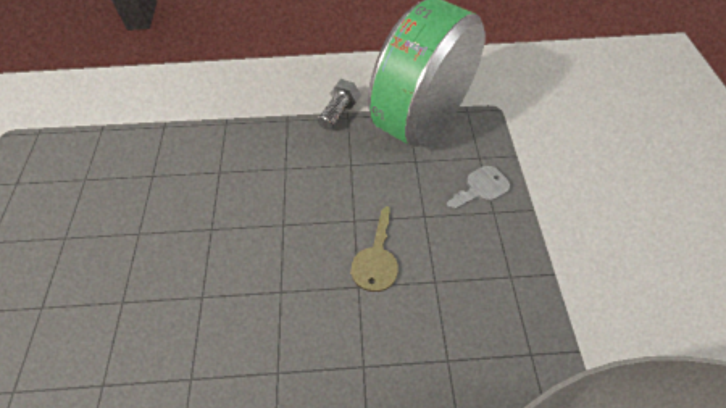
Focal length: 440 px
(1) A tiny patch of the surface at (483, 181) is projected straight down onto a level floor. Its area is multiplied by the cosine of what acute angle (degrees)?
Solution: 0
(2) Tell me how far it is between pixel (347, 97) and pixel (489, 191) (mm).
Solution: 117
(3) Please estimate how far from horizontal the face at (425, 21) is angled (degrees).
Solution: 10
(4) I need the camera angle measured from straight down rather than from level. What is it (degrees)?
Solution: 33
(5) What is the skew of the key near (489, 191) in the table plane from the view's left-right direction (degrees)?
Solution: 31
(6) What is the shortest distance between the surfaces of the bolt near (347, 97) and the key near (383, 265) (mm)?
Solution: 70
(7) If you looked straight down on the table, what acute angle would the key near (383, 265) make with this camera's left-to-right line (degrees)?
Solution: 87
